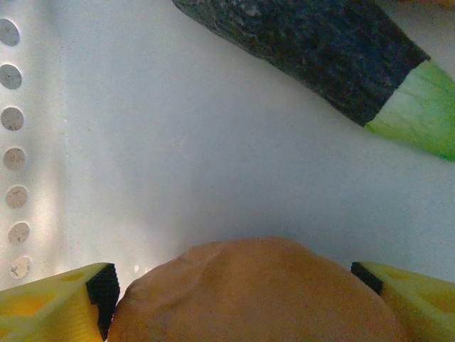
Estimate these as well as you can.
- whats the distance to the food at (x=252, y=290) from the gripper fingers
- 29 mm, roughly.
